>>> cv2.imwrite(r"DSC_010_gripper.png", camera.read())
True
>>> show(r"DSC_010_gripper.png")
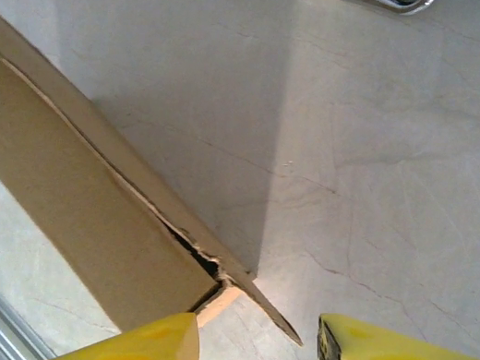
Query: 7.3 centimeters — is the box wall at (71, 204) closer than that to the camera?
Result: No
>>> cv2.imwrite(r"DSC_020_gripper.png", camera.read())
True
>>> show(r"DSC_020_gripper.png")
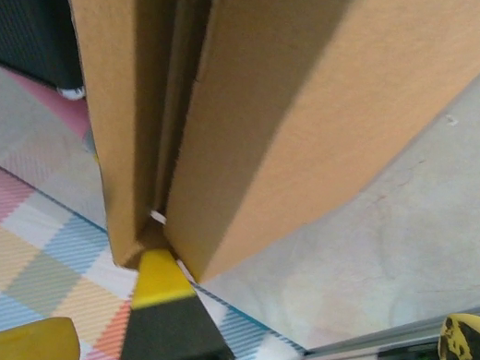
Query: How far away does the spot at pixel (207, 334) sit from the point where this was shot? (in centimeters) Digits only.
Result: 19.0
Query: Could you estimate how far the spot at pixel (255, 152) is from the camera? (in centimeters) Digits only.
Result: 11.0
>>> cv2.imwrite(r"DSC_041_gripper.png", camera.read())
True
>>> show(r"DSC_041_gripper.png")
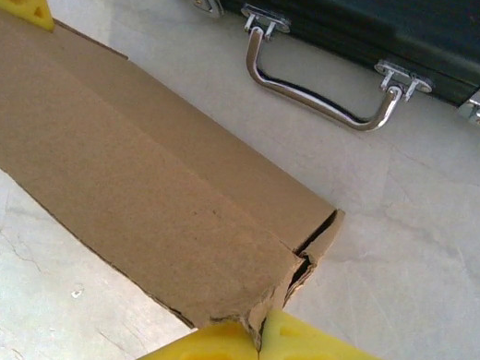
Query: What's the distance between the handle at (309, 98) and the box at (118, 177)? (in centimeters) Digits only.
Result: 16.7
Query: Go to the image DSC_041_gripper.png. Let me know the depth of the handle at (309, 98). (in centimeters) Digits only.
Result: 24.4
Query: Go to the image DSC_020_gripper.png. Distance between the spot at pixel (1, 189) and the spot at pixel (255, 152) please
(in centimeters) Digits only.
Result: 72.9
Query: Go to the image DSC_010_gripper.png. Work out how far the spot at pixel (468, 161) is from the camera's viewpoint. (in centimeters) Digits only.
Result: 20.9
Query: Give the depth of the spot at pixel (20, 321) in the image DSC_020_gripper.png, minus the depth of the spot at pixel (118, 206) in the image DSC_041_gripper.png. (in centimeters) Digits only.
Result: 48.3
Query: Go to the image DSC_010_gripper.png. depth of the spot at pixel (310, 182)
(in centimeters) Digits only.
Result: 24.4
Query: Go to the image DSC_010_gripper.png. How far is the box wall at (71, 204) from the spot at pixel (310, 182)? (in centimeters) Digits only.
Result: 15.3
